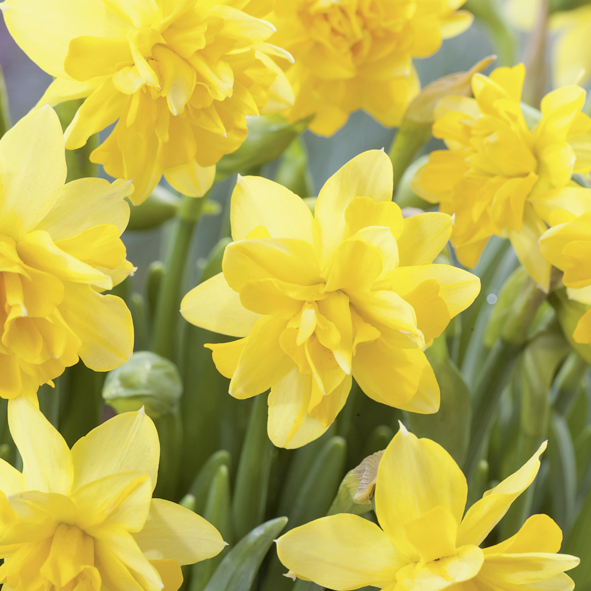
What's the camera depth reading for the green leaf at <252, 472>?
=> About 0.222 m.
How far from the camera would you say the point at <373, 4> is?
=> About 0.217 m.
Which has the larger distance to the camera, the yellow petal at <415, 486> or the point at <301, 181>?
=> The point at <301, 181>.
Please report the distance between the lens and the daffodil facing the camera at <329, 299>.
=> About 0.175 m.
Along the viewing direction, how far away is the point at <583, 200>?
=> About 0.190 m.
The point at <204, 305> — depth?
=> About 0.185 m.
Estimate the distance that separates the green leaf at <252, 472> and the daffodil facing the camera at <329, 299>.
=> About 0.064 m.
